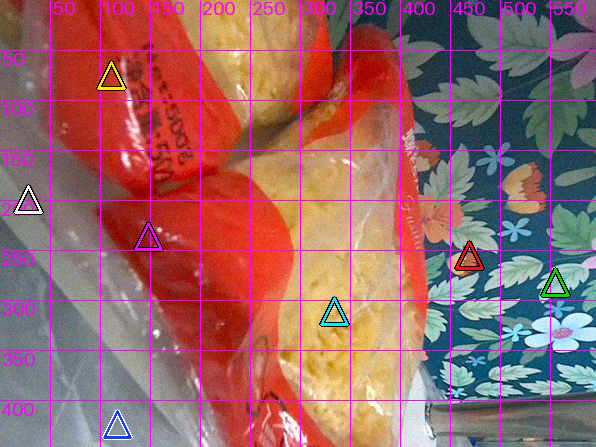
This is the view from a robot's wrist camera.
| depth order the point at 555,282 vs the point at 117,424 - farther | the point at 555,282 |
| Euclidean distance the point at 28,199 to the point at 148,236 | 49 millimeters |
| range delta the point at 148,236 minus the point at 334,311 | -76 millimeters |
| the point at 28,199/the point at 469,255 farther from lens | the point at 469,255 |
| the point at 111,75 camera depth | 90 millimeters |
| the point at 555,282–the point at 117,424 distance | 512 millimeters |
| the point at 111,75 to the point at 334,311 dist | 112 millimeters |
